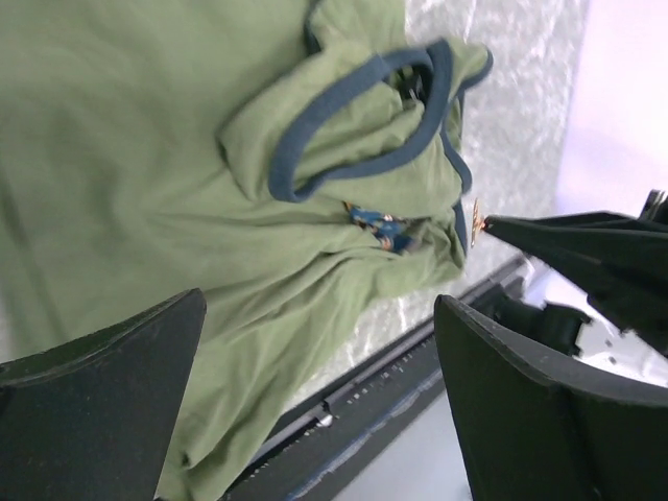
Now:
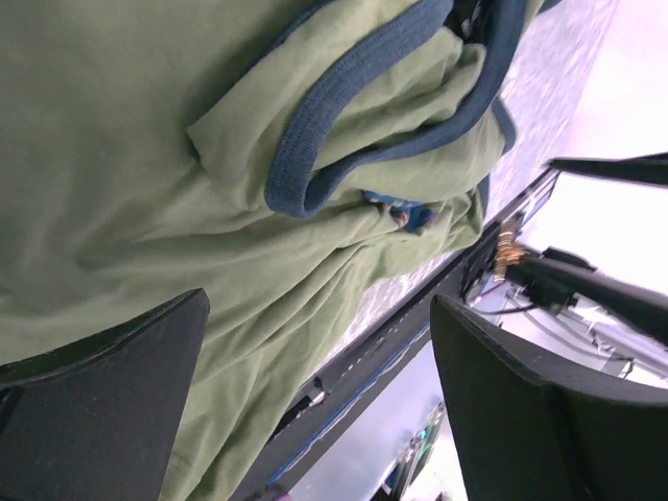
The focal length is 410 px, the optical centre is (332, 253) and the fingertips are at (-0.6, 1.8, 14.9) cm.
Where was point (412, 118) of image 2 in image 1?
[369, 139]
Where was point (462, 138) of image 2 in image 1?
[414, 163]
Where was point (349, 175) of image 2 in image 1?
[329, 182]
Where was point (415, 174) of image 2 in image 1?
[383, 191]
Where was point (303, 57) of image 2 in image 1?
[289, 93]
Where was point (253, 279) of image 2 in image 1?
[261, 259]
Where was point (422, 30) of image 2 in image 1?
[365, 81]
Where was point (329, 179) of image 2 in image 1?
[313, 180]
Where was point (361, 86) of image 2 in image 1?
[329, 113]
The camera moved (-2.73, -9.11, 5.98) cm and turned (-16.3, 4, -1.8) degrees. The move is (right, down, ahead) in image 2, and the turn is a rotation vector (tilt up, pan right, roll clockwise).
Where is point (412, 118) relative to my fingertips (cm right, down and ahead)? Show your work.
Match in image 1: (369, 139)
Lens distortion: small
With the camera's turn undone = (369, 139) rotated by (16.3, -4, 1.8) degrees = (349, 0)
Disparity in y = 0 - 118 = -118 px
Pixels from centre = 0 - 253 = -253 px
Depth = (focal length * move down - pixels from centre * move ahead) / disparity = (410 * (-9.11) - (-253) * 5.98) / (-118) = (-3735.1 - (-1512.94)) / (-118) = -2222.16 / (-118) = 18.8 cm
Right of the camera = (x - centre x) * depth / focal length = (412 - 332) * 18.8 / 410 = 3.7 cm
Down from the camera = (y - centre y) * depth / focal length = (118 - 253) * 18.8 / 410 = -6.2 cm
From the fingertips = (right, down, depth) - fingertips = (3.7, -6.2, 18.8) - (-0.6, 1.8, 14.9) = (4.3, -8.0, 3.9) cm
Between the fingers? no
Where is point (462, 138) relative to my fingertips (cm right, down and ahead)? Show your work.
Match in image 1: (414, 163)
Lens distortion: small
With the camera's turn undone = (414, 163) rotated by (16.3, -4, 1.8) degrees = (397, 33)
Disparity in y = 33 - 138 = -105 px
Pixels from centre = 33 - 253 = -220 px
Depth = (focal length * move down - pixels from centre * move ahead) / disparity = (410 * (-9.11) - (-220) * 5.98) / (-105) = (-3735.1 - (-1315.6)) / (-105) = -2419.5 / (-105) = 23.0 cm
Right of the camera = (x - centre x) * depth / focal length = (462 - 332) * 23.0 / 410 = 7.3 cm
Down from the camera = (y - centre y) * depth / focal length = (138 - 253) * 23.0 / 410 = -6.5 cm
From the fingertips = (right, down, depth) - fingertips = (7.3, -6.5, 23.0) - (-0.6, 1.8, 14.9) = (7.9, -8.3, 8.1) cm
Between the fingers? no
